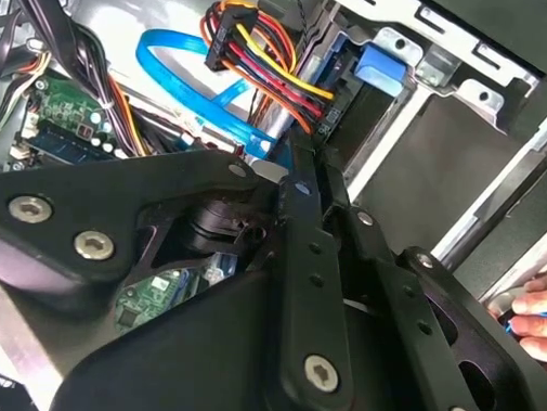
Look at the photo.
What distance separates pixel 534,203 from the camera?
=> Maybe 15 cm.
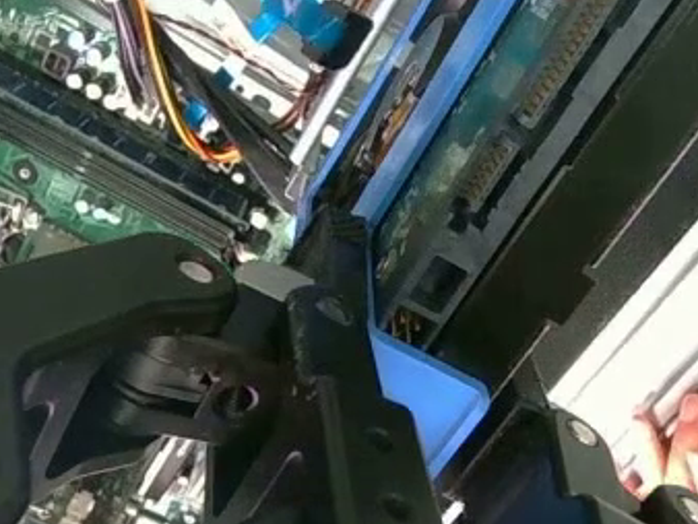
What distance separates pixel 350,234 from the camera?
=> Maybe 15 cm.
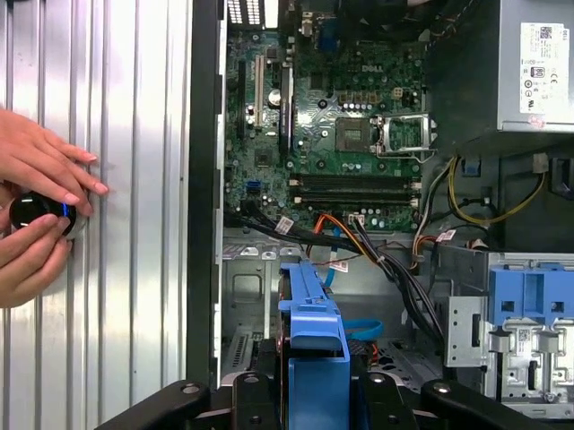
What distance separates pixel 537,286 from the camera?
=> Maybe 30 cm.
